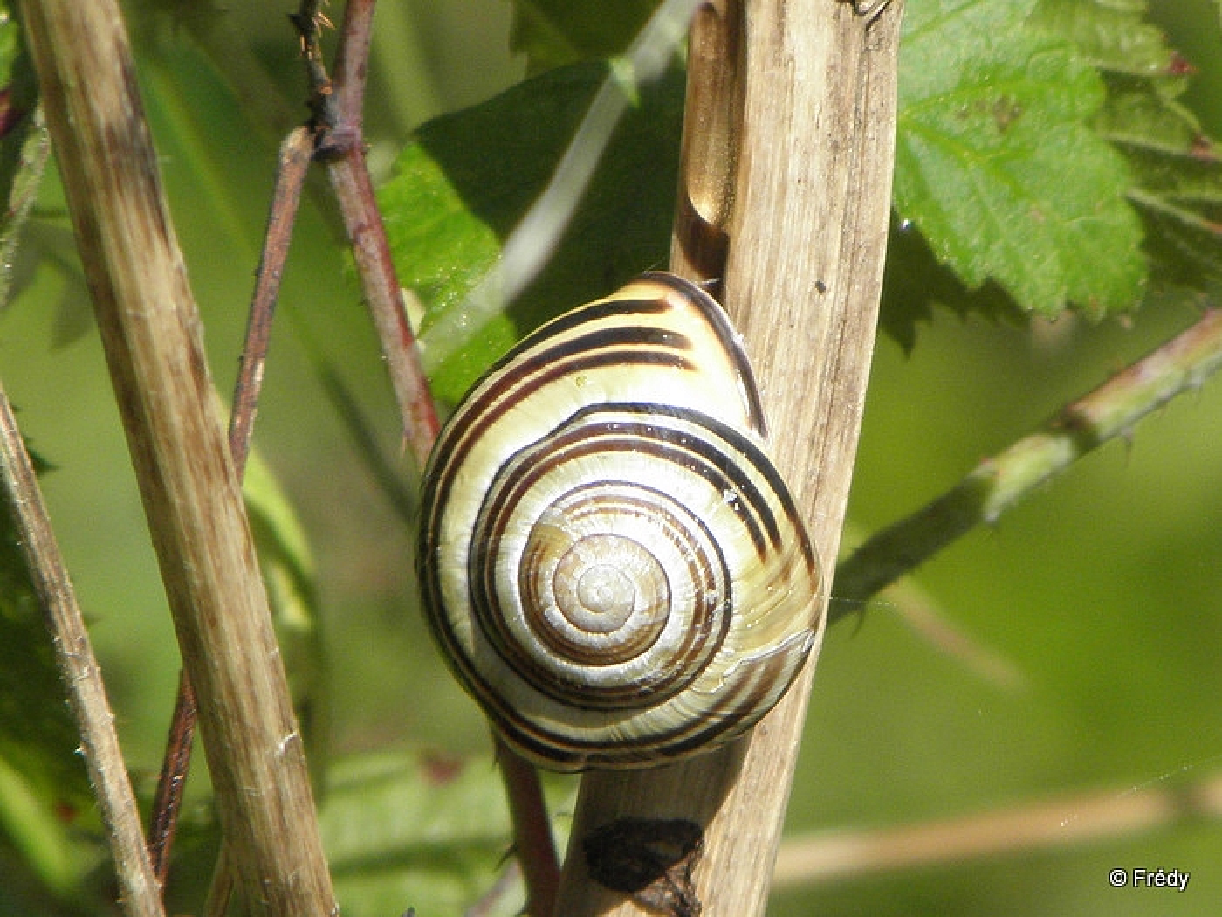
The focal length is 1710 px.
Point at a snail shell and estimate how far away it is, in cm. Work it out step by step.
Pixel: (618, 537)
Edges: (611, 296), (622, 764)
Span in the image = sqrt((622 - 611)^2 + (764 - 296)^2) = 468 px
True span: about 2.0 cm
Depth = focal length * true span / span in the image = 1710 * 2.0 / 468 = 7.3 cm
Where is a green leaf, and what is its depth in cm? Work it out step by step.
Pixel: (505, 182)
Edges: (404, 283), (679, 105)
Span in the image = sqrt((679 - 404)^2 + (283 - 105)^2) = 328 px
True span: about 1.6 cm
Depth = focal length * true span / span in the image = 1710 * 1.6 / 328 = 8.3 cm
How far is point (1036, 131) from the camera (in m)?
0.086
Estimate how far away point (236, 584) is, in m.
0.061
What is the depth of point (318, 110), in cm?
7.0
